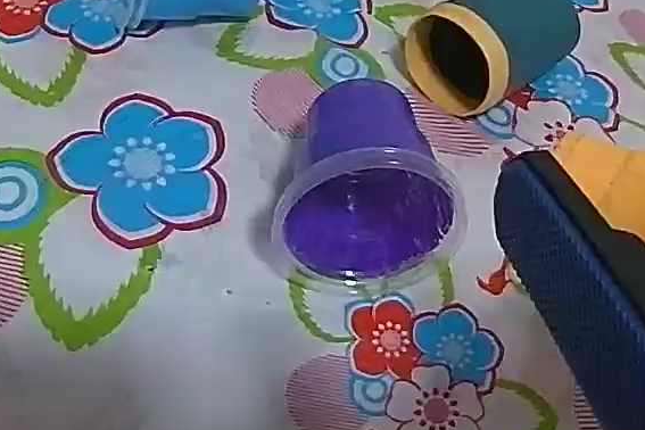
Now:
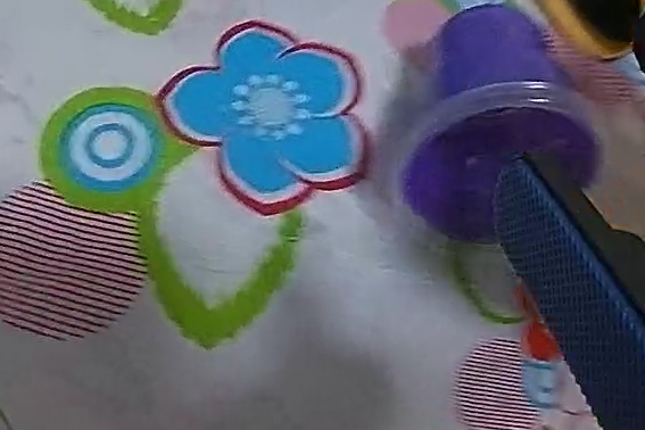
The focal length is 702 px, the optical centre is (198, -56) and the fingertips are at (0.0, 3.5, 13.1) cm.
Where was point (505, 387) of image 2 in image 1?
[334, 396]
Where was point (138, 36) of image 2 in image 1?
[37, 107]
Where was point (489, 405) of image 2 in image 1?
[318, 410]
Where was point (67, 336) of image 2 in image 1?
out of view
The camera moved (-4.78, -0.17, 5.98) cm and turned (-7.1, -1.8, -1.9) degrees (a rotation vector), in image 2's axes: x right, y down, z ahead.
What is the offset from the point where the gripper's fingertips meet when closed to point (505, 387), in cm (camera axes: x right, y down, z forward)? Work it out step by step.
In image 1: (334, 396)
Lens distortion: too large to triangulate
Depth by eye ≈ 18.3 cm
Right of the camera ≈ 10.2 cm
Down from the camera ≈ 14.7 cm
Offset = (right, down, depth) - fingertips = (10.2, 14.7, 18.3) - (0.0, 3.5, 13.1) = (10.2, 11.2, 5.2) cm
Between the fingers? no
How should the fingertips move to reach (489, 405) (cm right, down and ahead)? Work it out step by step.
In image 1: (318, 410)
Lens distortion: too large to triangulate
Depth by eye ≈ 17.8 cm
Right of the camera ≈ 9.5 cm
Down from the camera ≈ 15.0 cm
Offset = (right, down, depth) - fingertips = (9.5, 15.0, 17.8) - (0.0, 3.5, 13.1) = (9.5, 11.5, 4.7) cm
Between the fingers? no
